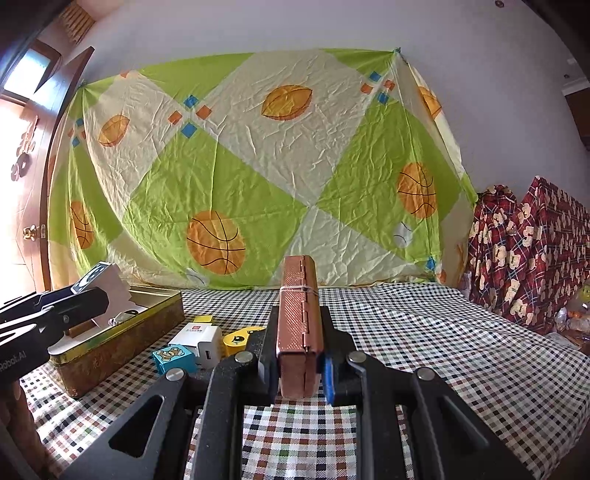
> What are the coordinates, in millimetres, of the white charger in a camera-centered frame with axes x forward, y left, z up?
(239, 120, -105)
